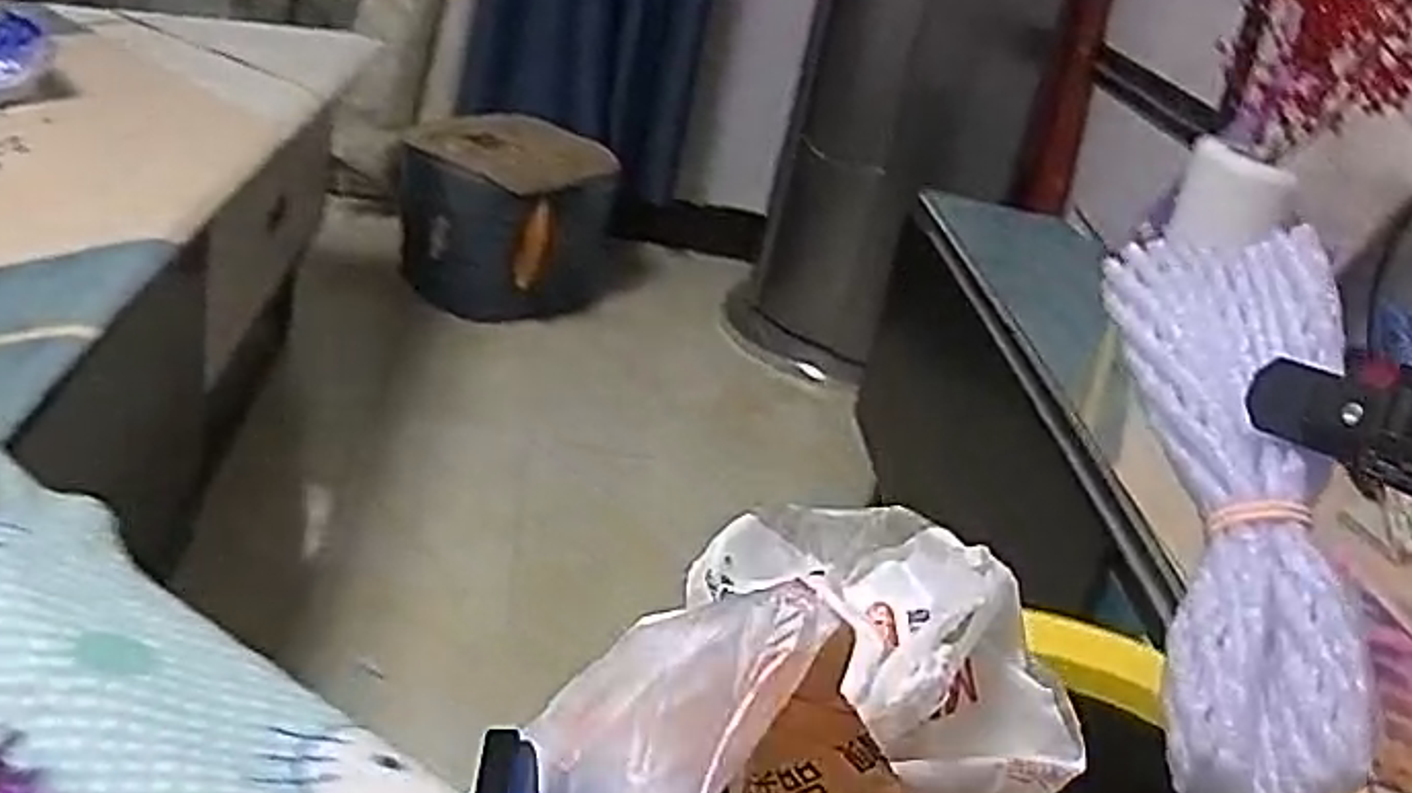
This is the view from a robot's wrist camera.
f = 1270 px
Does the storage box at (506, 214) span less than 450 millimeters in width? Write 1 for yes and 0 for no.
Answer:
1
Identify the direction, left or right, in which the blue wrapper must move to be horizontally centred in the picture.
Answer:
right
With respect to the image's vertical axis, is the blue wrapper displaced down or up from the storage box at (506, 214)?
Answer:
up
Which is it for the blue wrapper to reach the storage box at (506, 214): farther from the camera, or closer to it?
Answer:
farther
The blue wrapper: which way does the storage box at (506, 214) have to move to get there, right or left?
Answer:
left
